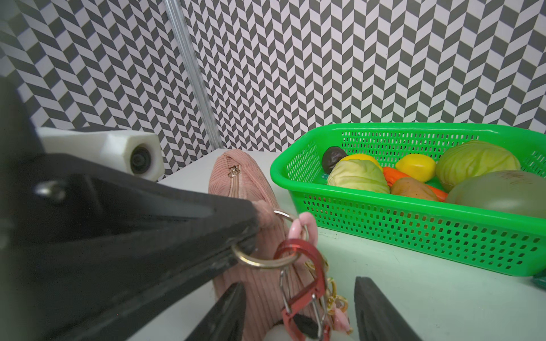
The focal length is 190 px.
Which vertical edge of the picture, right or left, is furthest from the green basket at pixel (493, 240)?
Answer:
left
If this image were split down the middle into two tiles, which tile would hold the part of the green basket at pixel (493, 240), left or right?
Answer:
right
